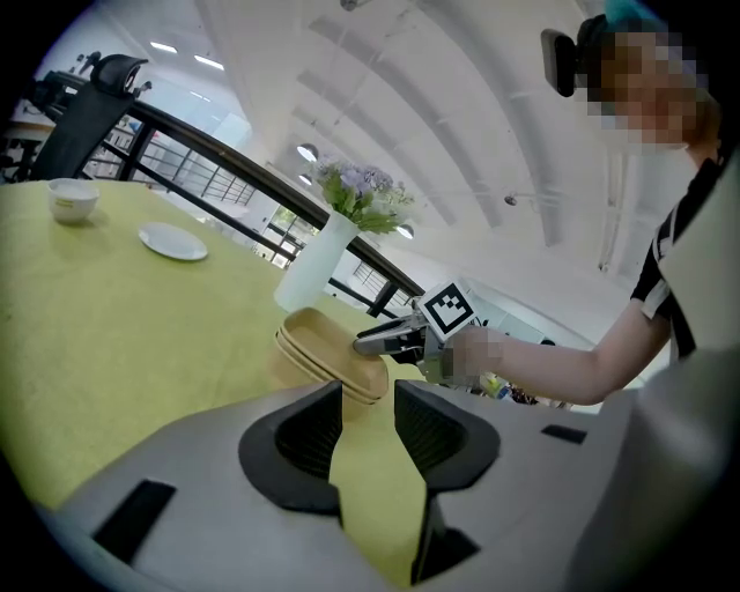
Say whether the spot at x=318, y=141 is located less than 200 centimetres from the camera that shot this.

Nope

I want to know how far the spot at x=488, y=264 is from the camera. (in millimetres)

It's 3783 millimetres away.

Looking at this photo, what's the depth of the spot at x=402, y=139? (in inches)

Roughly 111.5 inches from the viewpoint.

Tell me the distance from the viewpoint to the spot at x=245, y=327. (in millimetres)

Roughly 231 millimetres from the viewpoint.

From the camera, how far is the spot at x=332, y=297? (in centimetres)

Depth: 66.6 centimetres.

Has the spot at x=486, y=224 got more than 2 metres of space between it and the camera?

Yep

